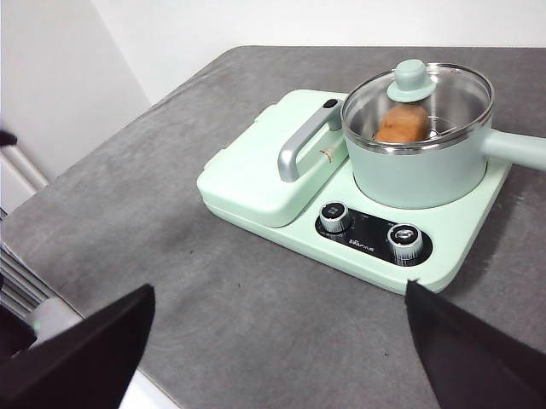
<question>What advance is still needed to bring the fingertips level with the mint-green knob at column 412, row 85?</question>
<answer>0.304 meters</answer>
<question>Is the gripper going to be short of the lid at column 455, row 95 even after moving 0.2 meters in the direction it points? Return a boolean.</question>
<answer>true</answer>
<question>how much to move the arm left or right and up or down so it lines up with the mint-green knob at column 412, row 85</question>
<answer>0.134 meters to the right; 0.042 meters up</answer>
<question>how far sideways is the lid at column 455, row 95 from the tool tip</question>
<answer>0.193 meters to the right</answer>
